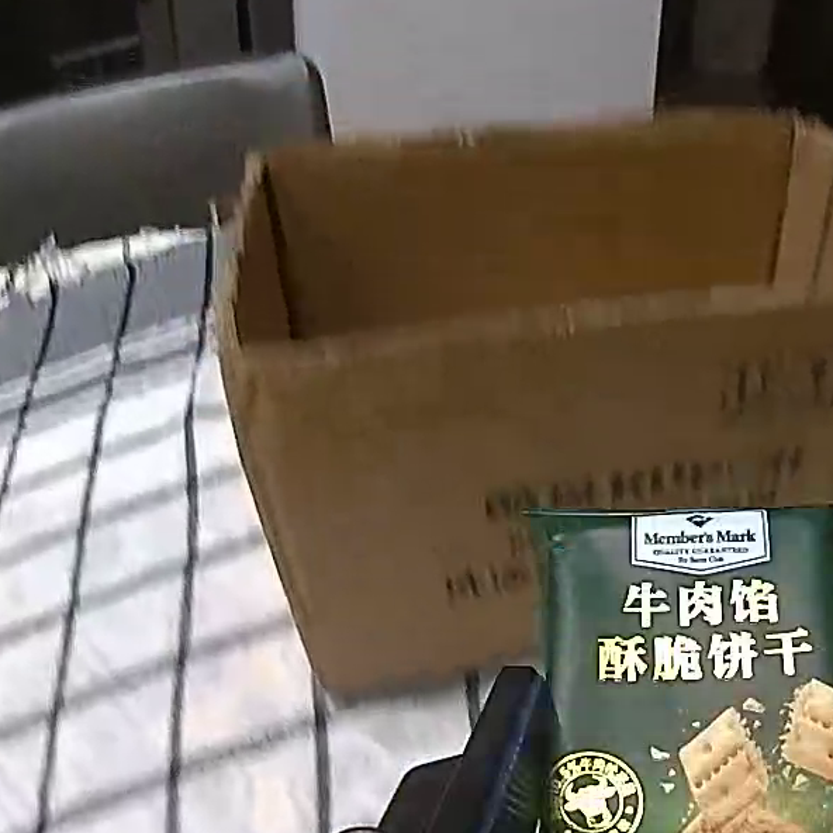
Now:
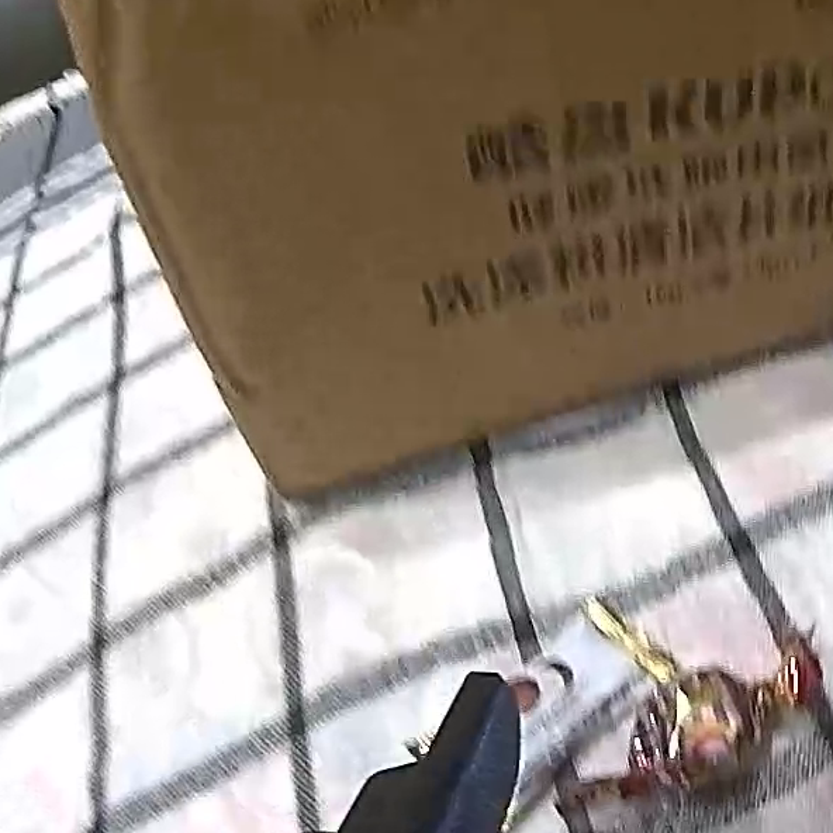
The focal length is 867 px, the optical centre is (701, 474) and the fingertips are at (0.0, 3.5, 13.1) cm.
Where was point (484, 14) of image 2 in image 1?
[499, 425]
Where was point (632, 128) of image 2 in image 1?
[598, 495]
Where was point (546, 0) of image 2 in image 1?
[541, 419]
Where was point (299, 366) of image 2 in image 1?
[351, 613]
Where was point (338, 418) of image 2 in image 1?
[373, 647]
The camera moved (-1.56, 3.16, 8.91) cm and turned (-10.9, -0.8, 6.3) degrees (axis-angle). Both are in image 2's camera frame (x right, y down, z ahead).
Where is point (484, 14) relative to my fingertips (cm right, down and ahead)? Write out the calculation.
In image 1: (499, 425)
Lens distortion: too large to triangulate
Estimated depth ≈ 13.5 cm
Right of the camera ≈ -3.8 cm
Down from the camera ≈ -8.2 cm
Offset = (right, down, depth) - fingertips = (-3.8, -8.2, 13.5) - (0.0, 3.5, 13.1) = (-3.8, -11.7, 0.4) cm
Would closing now pinch that exact spot? no
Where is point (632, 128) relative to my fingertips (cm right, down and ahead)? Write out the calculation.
In image 1: (598, 495)
Lens distortion: too large to triangulate
Estimated depth ≈ 16.9 cm
Right of the camera ≈ -1.4 cm
Down from the camera ≈ -7.2 cm
Offset = (right, down, depth) - fingertips = (-1.4, -7.2, 16.9) - (0.0, 3.5, 13.1) = (-1.4, -10.7, 3.8) cm
Would closing now pinch that exact spot? no
